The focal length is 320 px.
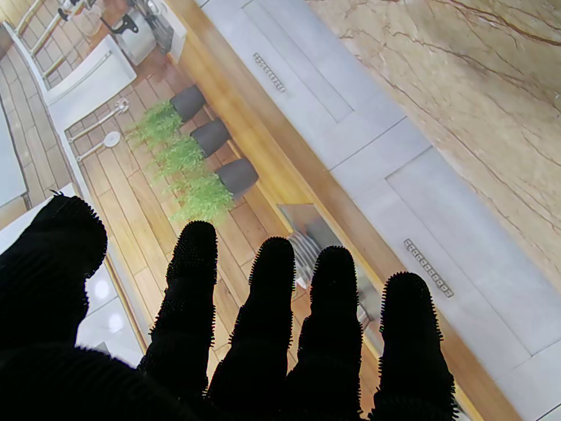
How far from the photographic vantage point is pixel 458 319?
1.249 ft

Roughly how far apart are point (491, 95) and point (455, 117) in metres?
0.063

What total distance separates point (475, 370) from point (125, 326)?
42.2cm

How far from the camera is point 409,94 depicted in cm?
37.8

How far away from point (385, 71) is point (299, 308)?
300 mm

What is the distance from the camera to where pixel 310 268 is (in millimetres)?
408

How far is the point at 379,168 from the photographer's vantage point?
0.433m

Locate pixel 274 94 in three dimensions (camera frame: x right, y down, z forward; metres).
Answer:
(-0.011, -0.171, 0.482)

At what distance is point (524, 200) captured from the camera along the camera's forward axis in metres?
0.314

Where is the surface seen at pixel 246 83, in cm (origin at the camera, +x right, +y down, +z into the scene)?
(-5.3, -19.4, 49.5)

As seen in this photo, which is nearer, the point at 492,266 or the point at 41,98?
the point at 492,266

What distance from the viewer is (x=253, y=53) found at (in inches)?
19.62

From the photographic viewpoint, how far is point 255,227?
1.417 ft

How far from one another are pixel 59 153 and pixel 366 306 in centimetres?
55.0

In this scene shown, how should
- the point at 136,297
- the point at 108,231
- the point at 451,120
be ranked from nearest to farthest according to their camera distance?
the point at 451,120 → the point at 136,297 → the point at 108,231

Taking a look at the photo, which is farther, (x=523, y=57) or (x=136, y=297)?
(x=136, y=297)

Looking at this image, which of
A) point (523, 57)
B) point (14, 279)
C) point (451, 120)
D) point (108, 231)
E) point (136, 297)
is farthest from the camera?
point (108, 231)

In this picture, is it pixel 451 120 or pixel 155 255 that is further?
pixel 155 255

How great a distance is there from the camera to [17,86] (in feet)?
1.937

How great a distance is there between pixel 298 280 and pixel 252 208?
4.53 inches

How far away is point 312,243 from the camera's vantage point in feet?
1.368

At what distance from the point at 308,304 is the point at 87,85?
546mm

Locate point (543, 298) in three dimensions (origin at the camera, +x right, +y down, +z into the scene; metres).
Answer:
(0.282, 0.096, 0.374)
